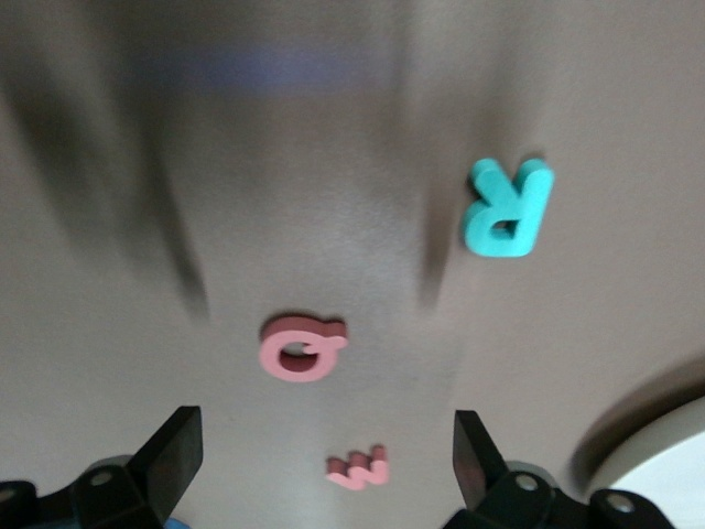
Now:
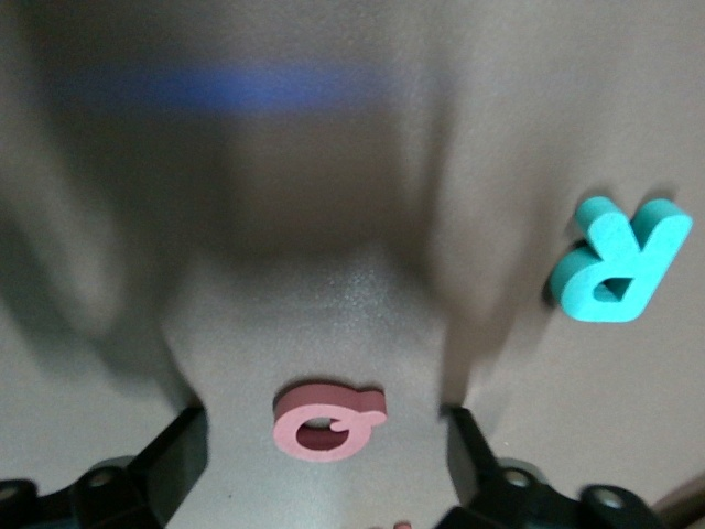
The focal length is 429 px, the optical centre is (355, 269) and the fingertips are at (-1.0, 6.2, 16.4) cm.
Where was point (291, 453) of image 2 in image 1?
[275, 374]
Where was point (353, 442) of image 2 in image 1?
[323, 364]
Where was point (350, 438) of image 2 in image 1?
[320, 361]
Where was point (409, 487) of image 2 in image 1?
[377, 411]
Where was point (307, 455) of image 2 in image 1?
[288, 376]
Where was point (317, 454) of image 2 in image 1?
[296, 375]
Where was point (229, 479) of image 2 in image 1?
[229, 402]
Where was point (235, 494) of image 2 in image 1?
[235, 417]
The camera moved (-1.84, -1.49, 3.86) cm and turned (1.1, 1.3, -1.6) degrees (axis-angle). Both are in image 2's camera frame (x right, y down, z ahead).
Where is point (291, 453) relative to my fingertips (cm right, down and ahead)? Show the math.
Same point in image 1: (275, 374)
Lens distortion: small
Without the rotation = (275, 374) rotated by (-1.1, -1.3, 1.6) degrees = (261, 381)
Shift in y = 381 − 453 = -72 px
Pixels from centre = 381 − 269 = 112 px
Depth = (focal length × move down − pixels from centre × move ahead) ÷ shift = (429 × (-1.49) − 112 × 3.86) ÷ (-72) = (-639.21 − 432.32) ÷ (-72) = -1071.53 ÷ (-72) = 14.9 cm
Right of the camera = (x − centre x) × depth ÷ focal length = (291 − 355) × 14.9 ÷ 429 = -2.2 cm
Down from the camera = (y − centre y) × depth ÷ focal length = (453 − 269) × 14.9 ÷ 429 = 6.4 cm
Offset = (right, down, depth) − fingertips = (-2.2, 6.4, 14.9) − (-1.0, 6.2, 16.4) = (-1.2, 0.2, -1.5) cm
Between the fingers? yes
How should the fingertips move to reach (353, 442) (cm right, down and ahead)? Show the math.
Same point in image 1: (323, 364)
Lens distortion: small
Without the rotation = (323, 364) rotated by (-1.1, -1.3, 1.6) degrees = (310, 372)
Shift in y = 372 − 442 = -70 px
Pixels from centre = 372 − 269 = 103 px
Depth = (focal length × move down − pixels from centre × move ahead) ÷ shift = (429 × (-1.49) − 103 × 3.86) ÷ (-70) = (-639.21 − 397.58) ÷ (-70) = -1036.79 ÷ (-70) = 14.8 cm
Right of the camera = (x − centre x) × depth ÷ focal length = (353 − 355) × 14.8 ÷ 429 = -0.1 cm
Down from the camera = (y − centre y) × depth ÷ focal length = (442 − 269) × 14.8 ÷ 429 = 6.0 cm
Offset = (right, down, depth) − fingertips = (-0.1, 6.0, 14.8) − (-1.0, 6.2, 16.4) = (0.9, -0.2, -1.6) cm
Between the fingers? yes
